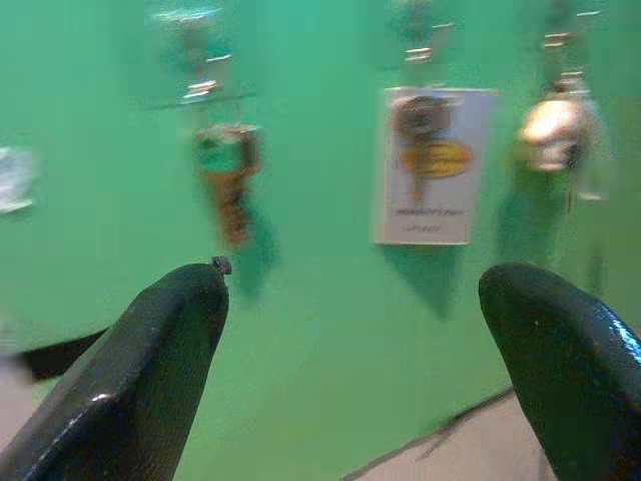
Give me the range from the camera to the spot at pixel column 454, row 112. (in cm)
19.9 cm
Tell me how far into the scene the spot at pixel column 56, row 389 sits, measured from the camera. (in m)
0.061 m
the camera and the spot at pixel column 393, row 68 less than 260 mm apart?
Yes
